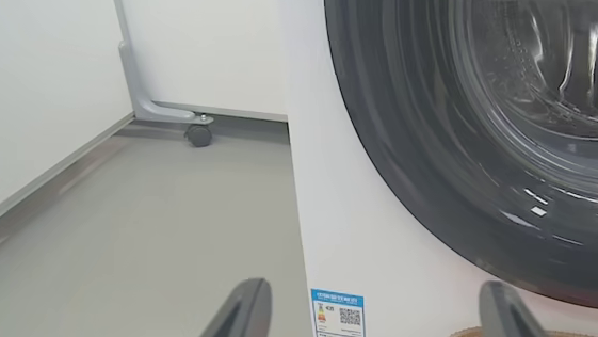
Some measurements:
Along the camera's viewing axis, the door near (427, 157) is 42.5 cm out.
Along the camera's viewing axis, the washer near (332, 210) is 51.5 cm out.
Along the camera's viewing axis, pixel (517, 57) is 42.9 cm out.
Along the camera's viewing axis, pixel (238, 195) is 104.3 cm out.
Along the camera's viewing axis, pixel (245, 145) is 124.1 cm out.
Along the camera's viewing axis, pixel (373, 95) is 41.8 cm out.
